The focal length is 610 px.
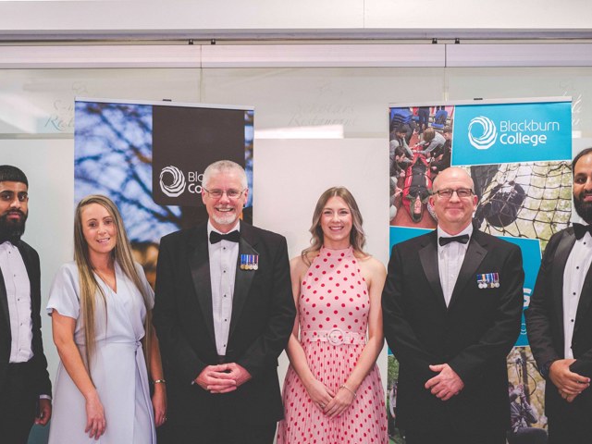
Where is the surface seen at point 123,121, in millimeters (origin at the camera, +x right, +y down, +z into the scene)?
(-1093, -636, 3862)

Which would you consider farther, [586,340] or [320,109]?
[320,109]

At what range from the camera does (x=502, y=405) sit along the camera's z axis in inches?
122

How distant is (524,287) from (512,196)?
592 mm

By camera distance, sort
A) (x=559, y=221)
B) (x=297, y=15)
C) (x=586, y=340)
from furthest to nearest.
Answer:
(x=297, y=15), (x=559, y=221), (x=586, y=340)

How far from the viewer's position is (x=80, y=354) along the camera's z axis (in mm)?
3102

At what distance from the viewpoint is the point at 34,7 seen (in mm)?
4700

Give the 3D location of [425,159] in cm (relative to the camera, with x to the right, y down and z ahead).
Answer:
(83, -40, 387)

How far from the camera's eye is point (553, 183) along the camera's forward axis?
381 centimetres

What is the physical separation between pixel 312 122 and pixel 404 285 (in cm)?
203

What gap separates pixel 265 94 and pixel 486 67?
1.75 m

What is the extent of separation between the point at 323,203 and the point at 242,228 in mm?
488

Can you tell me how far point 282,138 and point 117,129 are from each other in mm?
1427

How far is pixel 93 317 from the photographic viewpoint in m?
3.10

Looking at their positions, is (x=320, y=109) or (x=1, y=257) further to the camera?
(x=320, y=109)

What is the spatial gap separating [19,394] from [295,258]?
5.53 ft

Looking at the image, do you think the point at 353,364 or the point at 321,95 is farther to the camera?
the point at 321,95

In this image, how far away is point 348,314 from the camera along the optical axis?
131 inches

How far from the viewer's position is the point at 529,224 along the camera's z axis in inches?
152

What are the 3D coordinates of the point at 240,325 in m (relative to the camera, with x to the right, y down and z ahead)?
(-0.28, 0.53, 3.14)

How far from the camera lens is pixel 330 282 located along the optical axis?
11.2ft

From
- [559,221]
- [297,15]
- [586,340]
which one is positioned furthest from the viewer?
[297,15]

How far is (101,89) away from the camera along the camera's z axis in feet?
16.1
